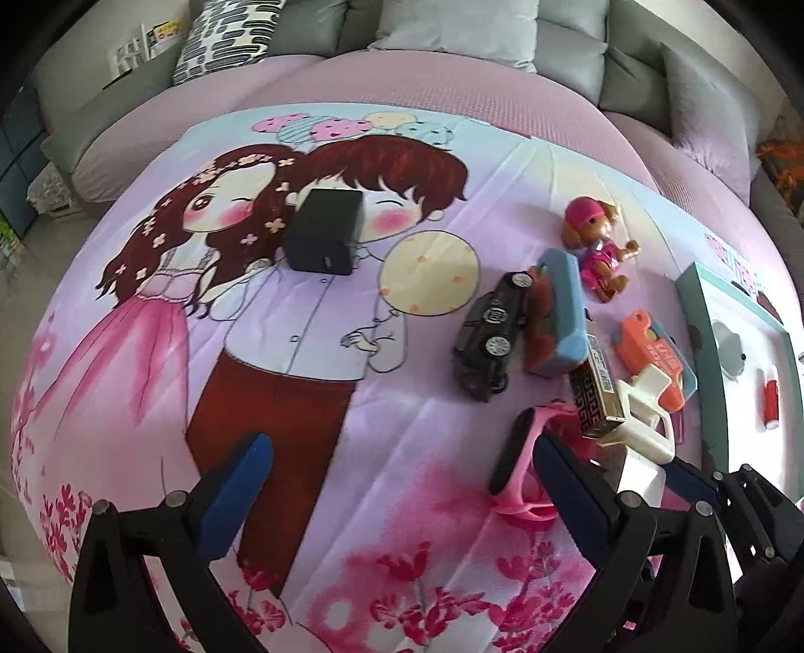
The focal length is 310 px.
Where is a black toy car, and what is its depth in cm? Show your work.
Location: (490, 332)
Opposite edges: (462, 325), (516, 340)
Size in pixels = √((516 - 462)² + (340 - 325)²) = 56 px
Real size ≈ 2.7 cm
Depth = focal length × real size / size in pixels = 310 × 2.7 / 56 = 14.9 cm
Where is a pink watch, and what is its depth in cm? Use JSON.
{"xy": [559, 418], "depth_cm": 13.7}
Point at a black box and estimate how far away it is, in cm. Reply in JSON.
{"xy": [319, 239], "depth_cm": 16.1}
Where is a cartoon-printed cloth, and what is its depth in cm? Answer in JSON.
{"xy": [180, 336], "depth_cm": 15.3}
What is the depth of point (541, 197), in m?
0.220
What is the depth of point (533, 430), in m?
0.127
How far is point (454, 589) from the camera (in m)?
0.108
